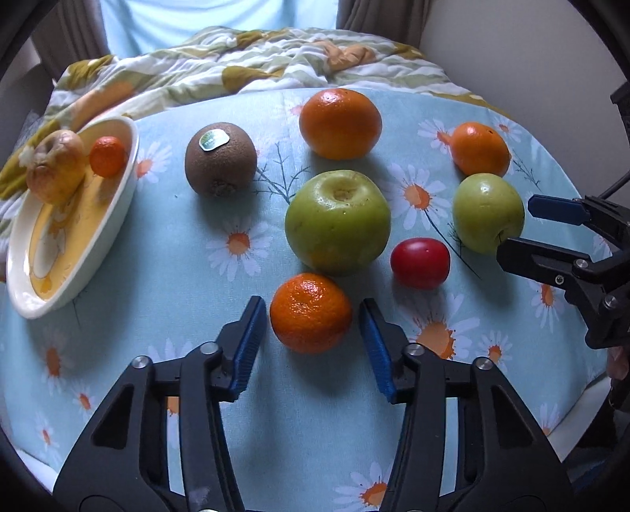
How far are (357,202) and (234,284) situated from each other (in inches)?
3.19

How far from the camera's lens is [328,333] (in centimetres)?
9.6

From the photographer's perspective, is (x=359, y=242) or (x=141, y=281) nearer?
(x=359, y=242)

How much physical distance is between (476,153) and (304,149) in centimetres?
14.0

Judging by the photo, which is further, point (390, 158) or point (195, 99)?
point (195, 99)

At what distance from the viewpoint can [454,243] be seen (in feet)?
0.494

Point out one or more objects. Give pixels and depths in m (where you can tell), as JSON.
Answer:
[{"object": "kiwi", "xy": [220, 159], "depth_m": 0.130}, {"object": "small mandarin", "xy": [311, 313], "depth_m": 0.096}, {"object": "wrinkled yellow apple", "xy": [55, 165]}, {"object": "red tomato", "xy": [420, 262], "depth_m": 0.118}, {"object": "white oval dish", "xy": [118, 197], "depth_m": 0.112}, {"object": "tiny mandarin", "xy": [107, 155]}]

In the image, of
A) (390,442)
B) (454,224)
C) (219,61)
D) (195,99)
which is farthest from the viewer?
(219,61)

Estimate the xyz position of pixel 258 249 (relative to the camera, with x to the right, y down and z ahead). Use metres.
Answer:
(-0.032, 0.005, 0.142)

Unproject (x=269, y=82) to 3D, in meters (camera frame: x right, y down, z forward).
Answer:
(-0.091, -0.328, 0.420)

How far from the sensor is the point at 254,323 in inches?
3.92

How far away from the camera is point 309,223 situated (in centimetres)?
10.4

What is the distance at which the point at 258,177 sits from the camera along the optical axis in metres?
0.166

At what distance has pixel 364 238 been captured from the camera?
0.104 meters

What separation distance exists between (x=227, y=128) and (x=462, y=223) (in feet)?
0.539

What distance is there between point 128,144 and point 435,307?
0.260 meters

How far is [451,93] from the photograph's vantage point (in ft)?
1.681

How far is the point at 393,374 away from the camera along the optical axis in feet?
0.227
